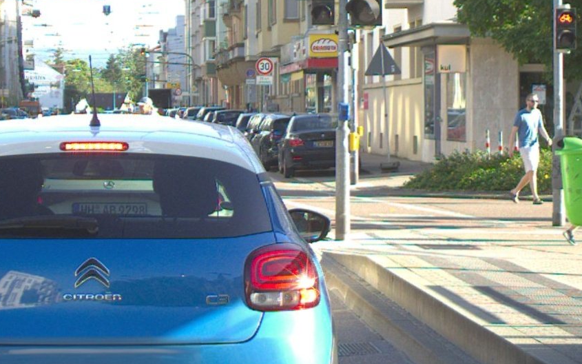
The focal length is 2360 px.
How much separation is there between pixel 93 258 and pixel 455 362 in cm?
560

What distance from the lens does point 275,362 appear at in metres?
7.79

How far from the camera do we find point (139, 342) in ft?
25.5

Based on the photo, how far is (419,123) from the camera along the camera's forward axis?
219 feet

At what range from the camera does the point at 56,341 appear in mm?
7749

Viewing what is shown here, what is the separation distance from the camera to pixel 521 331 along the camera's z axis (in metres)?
12.9

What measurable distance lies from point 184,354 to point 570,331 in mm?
5406

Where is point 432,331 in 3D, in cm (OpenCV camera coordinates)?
(88, 93, 1492)

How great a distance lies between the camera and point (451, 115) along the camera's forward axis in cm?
6078

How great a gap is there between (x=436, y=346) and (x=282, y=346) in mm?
6326

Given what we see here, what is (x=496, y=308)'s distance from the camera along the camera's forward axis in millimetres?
14382

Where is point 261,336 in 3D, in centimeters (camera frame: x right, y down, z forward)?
(-10, 50, 779)

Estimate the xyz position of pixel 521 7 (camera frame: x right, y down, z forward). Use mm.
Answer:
(4443, -3336, 45924)

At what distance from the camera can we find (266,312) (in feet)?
25.7

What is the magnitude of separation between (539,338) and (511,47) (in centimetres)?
4061

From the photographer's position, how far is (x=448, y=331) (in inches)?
587

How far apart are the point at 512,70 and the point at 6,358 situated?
4557cm
